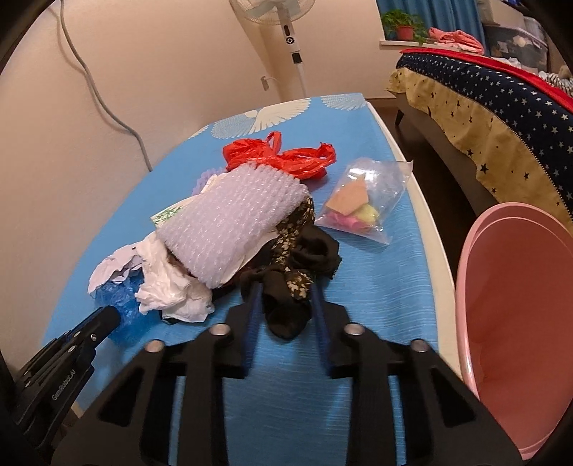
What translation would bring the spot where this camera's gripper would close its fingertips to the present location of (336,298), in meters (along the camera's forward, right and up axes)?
(0.006, 0.031, -0.004)

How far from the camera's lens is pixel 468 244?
128mm

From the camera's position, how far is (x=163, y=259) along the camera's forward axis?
156 mm

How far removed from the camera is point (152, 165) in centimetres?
41.0

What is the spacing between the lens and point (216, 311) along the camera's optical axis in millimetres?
148

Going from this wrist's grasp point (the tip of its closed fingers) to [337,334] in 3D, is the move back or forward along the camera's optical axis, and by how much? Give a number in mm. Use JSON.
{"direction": "back", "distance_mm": 54}

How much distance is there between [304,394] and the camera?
0.098 metres

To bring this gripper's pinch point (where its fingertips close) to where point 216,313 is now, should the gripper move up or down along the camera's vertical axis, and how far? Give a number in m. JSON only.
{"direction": "down", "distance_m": 0.020}

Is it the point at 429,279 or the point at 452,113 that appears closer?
the point at 429,279

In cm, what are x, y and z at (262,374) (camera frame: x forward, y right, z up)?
(11.1, -1.4, -8.2)

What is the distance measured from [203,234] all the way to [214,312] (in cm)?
6.0

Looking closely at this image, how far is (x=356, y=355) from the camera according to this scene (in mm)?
65

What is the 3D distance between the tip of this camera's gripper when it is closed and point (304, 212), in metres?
0.053

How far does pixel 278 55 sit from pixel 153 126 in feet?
3.837

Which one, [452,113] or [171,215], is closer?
[171,215]

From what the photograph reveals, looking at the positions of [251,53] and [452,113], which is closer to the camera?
[452,113]

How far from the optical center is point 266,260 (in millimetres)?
129

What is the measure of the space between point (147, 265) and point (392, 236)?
7.74 inches

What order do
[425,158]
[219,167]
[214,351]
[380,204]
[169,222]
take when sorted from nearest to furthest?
[214,351]
[169,222]
[380,204]
[219,167]
[425,158]

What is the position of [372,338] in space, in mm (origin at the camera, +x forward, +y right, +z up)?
(69, 31, -37)

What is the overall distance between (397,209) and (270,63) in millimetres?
1481

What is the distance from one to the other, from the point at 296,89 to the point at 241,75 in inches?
23.09

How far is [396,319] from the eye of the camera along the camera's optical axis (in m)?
0.111

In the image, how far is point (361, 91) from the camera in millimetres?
1180

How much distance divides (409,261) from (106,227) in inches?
17.33

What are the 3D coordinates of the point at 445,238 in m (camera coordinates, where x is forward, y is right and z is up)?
(0.527, 0.469, -0.008)

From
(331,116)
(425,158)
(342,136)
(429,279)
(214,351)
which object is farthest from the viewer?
(425,158)
